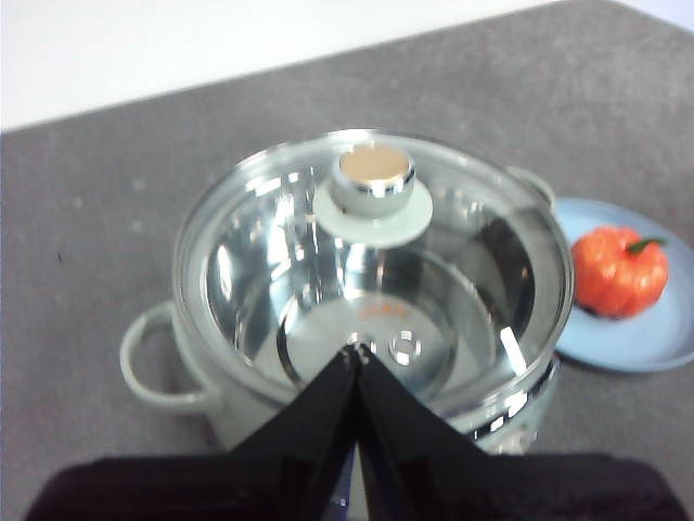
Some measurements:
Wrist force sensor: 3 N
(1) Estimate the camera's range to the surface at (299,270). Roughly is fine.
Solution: 39cm.
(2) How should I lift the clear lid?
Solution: Grip it by the knob on top and lift it straight up.
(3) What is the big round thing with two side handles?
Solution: A cooking pot
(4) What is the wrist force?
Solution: The wrist force is 3 N.
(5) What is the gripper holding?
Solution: Nothing that can be seen
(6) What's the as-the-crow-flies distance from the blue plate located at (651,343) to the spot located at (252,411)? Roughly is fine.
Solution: 34cm.
